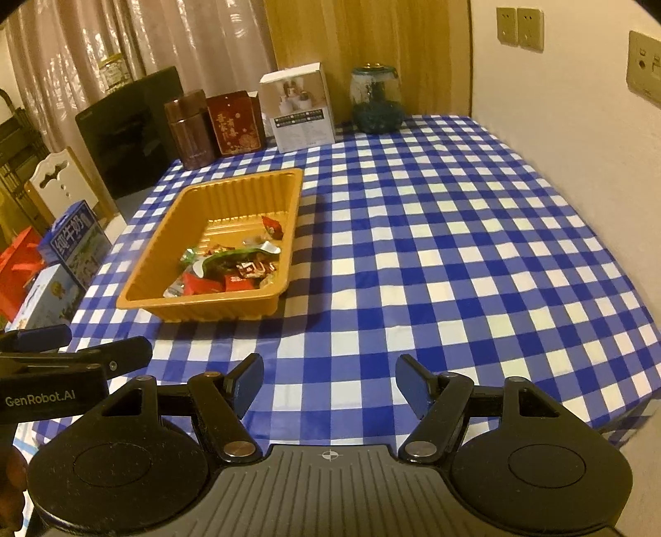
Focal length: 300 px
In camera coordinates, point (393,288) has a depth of three hundred forty-four millimetres.
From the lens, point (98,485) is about thirty-six millimetres away.
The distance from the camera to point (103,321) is three hundred seventy-three millimetres.
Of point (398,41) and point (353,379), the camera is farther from point (398,41).
